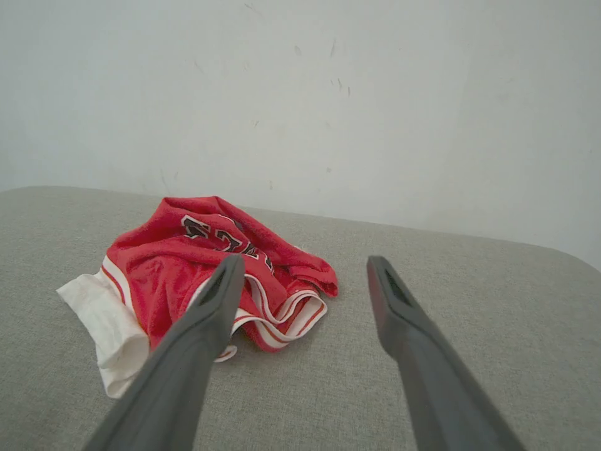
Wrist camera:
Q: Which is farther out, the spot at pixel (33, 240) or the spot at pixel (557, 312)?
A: the spot at pixel (33, 240)
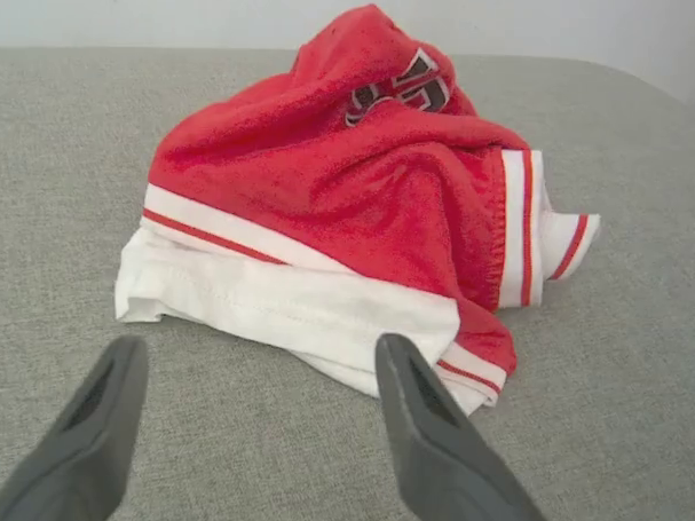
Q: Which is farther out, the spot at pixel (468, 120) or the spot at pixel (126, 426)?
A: the spot at pixel (468, 120)
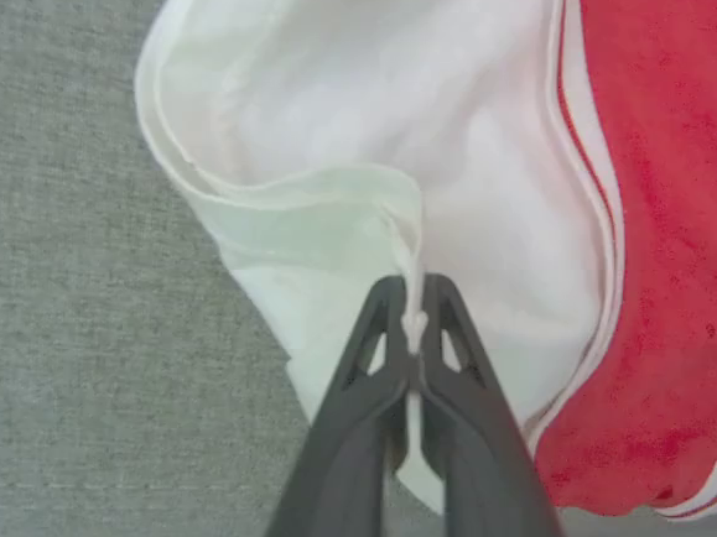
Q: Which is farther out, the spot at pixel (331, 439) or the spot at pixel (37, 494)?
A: the spot at pixel (37, 494)
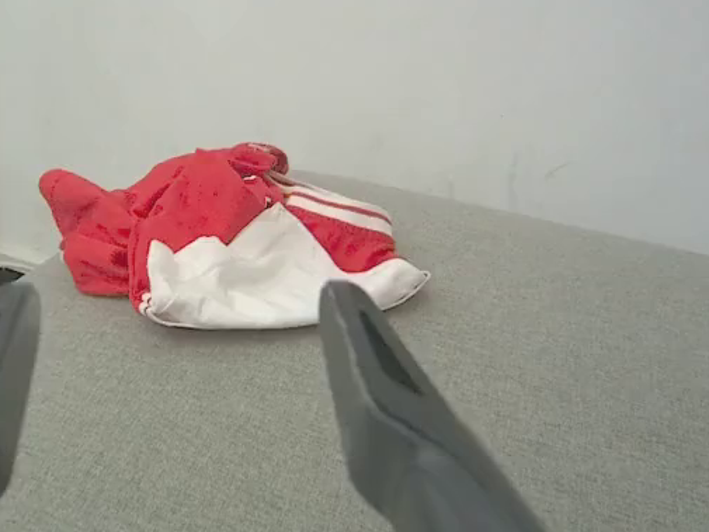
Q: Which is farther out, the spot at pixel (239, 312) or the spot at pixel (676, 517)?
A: the spot at pixel (239, 312)
